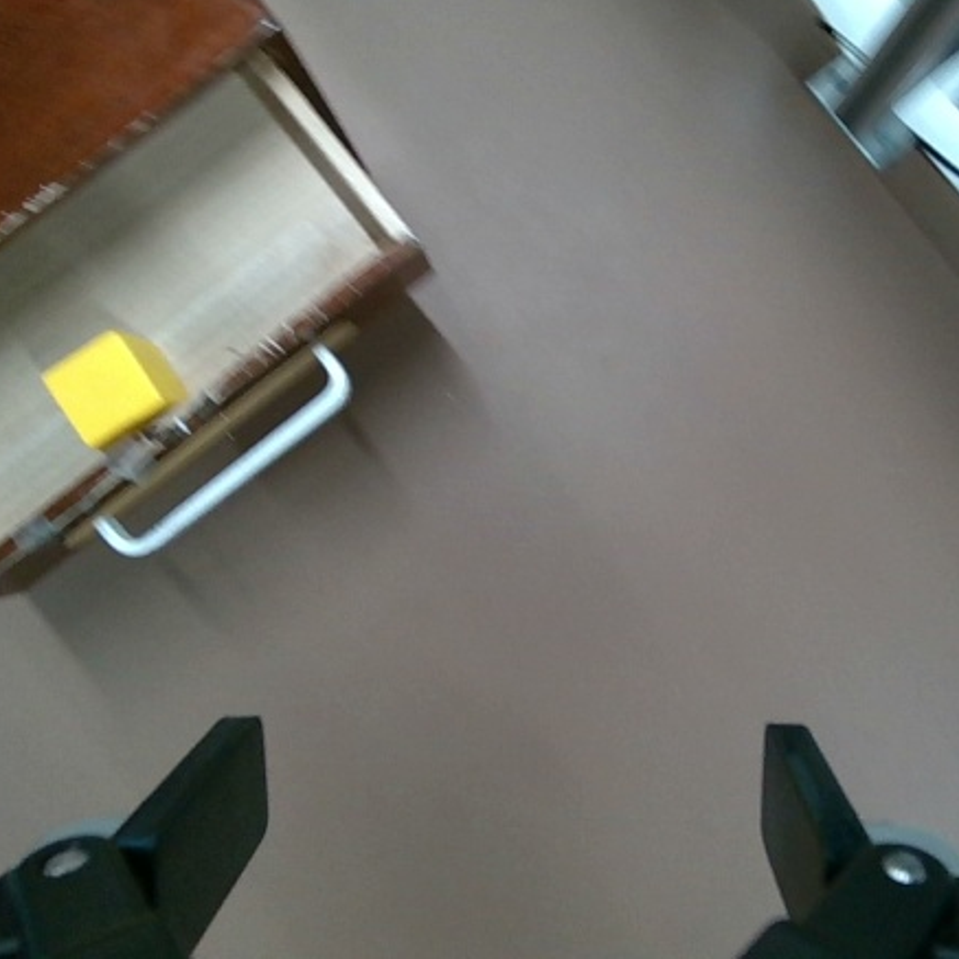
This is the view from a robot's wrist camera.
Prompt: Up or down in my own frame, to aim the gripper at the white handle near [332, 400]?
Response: up

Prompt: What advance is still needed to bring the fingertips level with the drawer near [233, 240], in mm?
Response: about 376 millimetres

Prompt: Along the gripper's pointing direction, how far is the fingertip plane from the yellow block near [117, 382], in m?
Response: about 0.311 metres

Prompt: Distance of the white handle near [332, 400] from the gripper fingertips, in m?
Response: about 0.364 metres

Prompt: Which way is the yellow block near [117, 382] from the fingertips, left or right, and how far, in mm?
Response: 240 millimetres left

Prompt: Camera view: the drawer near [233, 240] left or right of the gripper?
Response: left

